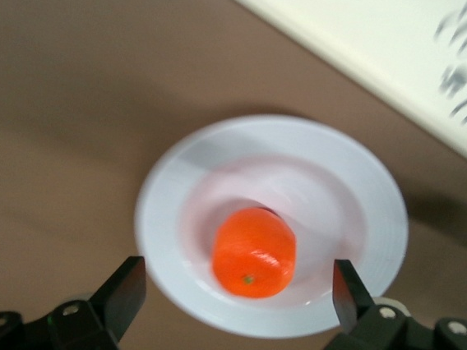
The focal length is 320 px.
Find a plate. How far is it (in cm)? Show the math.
Pixel: (294, 167)
Opposite edges: (136, 226), (407, 226)
Size in the image = 407 - 136 = 271 px
Actual size ≈ 22.4 cm
Depth = focal length · actual size / size in the image = 320 · 22.4 / 271 = 26.5 cm
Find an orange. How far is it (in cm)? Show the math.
Pixel: (254, 246)
Opposite edges: (254, 208), (254, 297)
Size in the image = 297 - 208 = 89 px
Actual size ≈ 7.1 cm
Depth = focal length · actual size / size in the image = 320 · 7.1 / 89 = 25.5 cm
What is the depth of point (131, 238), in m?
0.306
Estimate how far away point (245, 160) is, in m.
0.256
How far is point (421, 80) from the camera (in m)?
0.232
